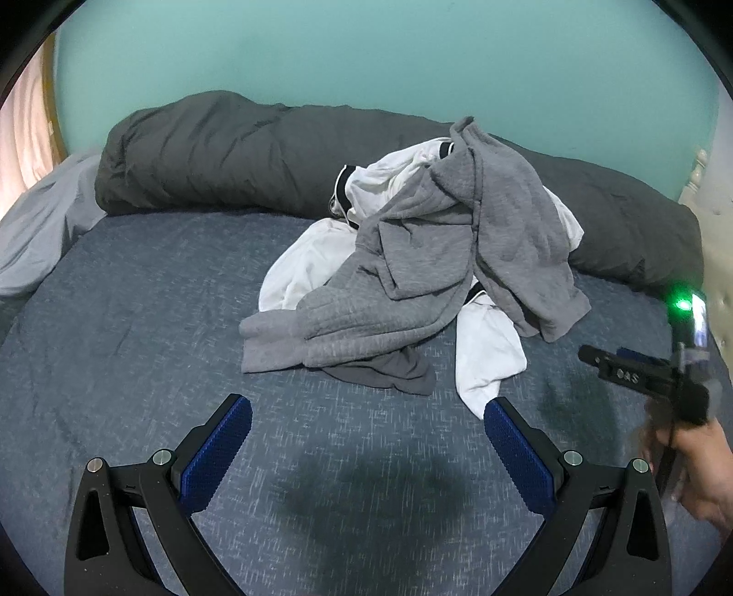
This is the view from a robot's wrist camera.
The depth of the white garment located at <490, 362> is 32.4 centimeters.
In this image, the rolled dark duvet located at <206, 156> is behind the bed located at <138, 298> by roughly 6.8 centimeters.
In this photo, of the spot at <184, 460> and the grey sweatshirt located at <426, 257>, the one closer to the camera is the spot at <184, 460>.
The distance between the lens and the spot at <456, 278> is 37.6 centimeters.
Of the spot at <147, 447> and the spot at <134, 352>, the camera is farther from the spot at <134, 352>.
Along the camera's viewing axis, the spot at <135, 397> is 24.0 centimeters out.
